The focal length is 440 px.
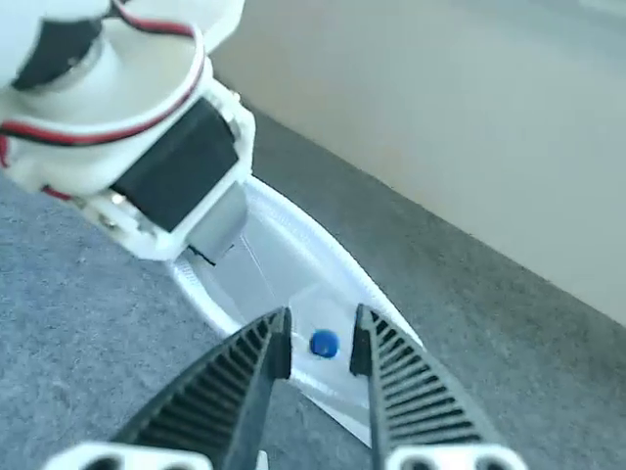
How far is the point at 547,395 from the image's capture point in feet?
1.147

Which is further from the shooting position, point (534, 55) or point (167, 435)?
point (534, 55)

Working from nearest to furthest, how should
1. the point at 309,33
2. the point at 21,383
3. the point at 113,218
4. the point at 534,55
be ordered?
the point at 113,218, the point at 21,383, the point at 534,55, the point at 309,33

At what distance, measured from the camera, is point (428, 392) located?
92mm

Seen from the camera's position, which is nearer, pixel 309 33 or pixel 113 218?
pixel 113 218

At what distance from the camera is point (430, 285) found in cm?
42.5

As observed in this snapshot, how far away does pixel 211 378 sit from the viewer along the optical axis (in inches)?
3.77

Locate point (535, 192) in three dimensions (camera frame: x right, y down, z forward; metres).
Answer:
(0.208, -0.043, 0.436)

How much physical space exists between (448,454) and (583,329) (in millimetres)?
412

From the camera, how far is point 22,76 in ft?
0.283

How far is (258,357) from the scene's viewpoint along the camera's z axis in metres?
0.107

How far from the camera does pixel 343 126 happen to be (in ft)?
1.882

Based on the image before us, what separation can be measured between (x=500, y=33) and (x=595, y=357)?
299 mm

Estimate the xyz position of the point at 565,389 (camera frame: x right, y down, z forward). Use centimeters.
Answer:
(19.5, 12.4, 35.7)

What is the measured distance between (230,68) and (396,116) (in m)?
0.312

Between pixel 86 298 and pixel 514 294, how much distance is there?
1.264ft

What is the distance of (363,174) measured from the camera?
56.8 cm
